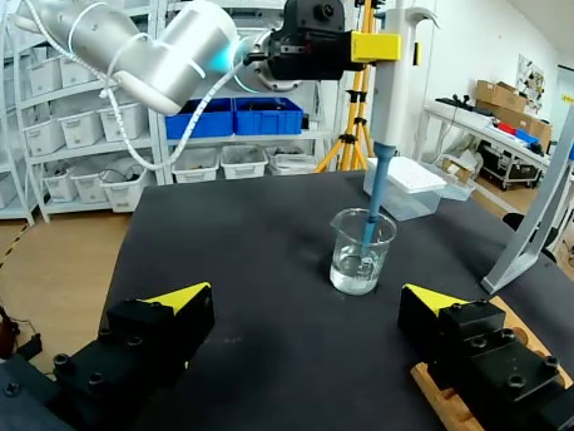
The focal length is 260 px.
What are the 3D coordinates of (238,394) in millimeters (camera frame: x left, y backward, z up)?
(44, -185, -153)

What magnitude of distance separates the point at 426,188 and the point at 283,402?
382 millimetres

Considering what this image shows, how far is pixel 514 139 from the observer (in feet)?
4.262

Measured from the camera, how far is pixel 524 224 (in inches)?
9.10

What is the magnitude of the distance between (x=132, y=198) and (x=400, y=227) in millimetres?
1593

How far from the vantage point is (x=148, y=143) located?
1.460 m

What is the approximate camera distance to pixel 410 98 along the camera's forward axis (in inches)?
90.30

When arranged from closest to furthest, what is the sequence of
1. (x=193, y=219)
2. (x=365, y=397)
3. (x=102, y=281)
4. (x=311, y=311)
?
(x=365, y=397), (x=311, y=311), (x=193, y=219), (x=102, y=281)

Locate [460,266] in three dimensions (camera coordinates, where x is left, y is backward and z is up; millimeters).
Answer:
(-251, -322, -80)

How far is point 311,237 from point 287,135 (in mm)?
1348

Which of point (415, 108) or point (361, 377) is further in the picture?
point (415, 108)

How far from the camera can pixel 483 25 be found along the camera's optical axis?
1913 millimetres

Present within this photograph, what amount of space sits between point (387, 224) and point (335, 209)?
17.4 cm

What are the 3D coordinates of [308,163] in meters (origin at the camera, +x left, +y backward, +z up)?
(-0.154, -1.847, 0.369)

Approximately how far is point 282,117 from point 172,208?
124.4 centimetres

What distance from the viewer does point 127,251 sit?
0.322m

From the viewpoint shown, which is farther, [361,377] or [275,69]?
[275,69]

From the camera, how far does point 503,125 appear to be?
1.471 m

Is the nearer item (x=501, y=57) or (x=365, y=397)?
(x=365, y=397)

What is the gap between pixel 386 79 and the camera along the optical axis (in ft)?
0.600

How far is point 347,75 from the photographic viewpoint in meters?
1.480

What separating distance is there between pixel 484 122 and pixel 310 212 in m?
1.989

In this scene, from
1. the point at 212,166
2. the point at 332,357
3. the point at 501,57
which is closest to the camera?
the point at 332,357
